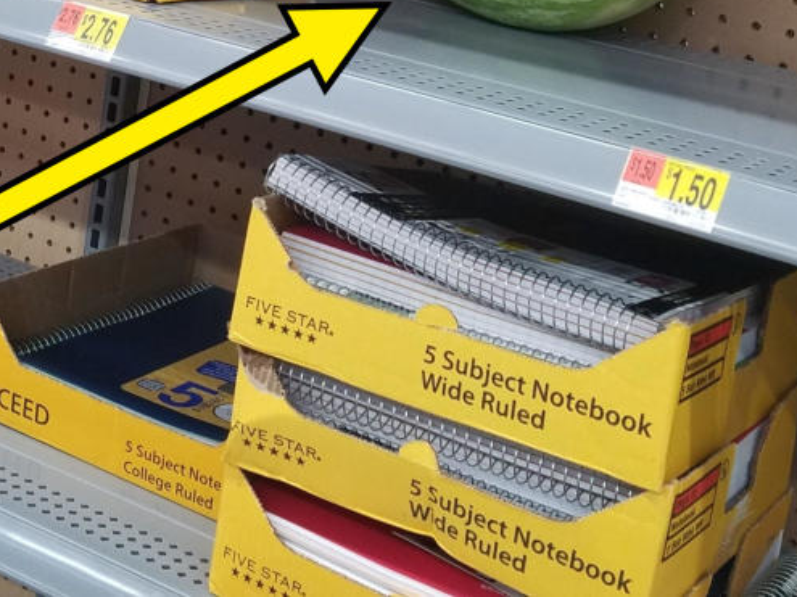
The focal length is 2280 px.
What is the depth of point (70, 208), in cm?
194.8
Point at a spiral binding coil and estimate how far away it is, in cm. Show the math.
Pixel: (456, 258)
Endpoints: (266, 174), (649, 338)
Apparent size = sqrt((649 - 266)^2 + (338 - 174)^2) = 417 px
Actual size ≈ 25.1 cm
Distance = focal length * actual size / apparent size = 2280 * 25.1 / 417 = 137.2 cm
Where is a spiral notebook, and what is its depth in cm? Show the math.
Pixel: (512, 256)
Endpoints: (266, 184), (759, 300)
Apparent size = sqrt((759 - 266)^2 + (300 - 184)^2) = 506 px
Actual size ≈ 30.9 cm
Distance = focal length * actual size / apparent size = 2280 * 30.9 / 506 = 139.2 cm
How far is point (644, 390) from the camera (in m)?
1.27
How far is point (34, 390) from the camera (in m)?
1.61
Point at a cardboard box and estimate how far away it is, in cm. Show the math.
Pixel: (519, 390)
Endpoints: (234, 317), (770, 404)
Apparent size = sqrt((770 - 234)^2 + (404 - 317)^2) = 543 px
Actual size ≈ 31.6 cm
Distance = focal length * actual size / apparent size = 2280 * 31.6 / 543 = 132.7 cm
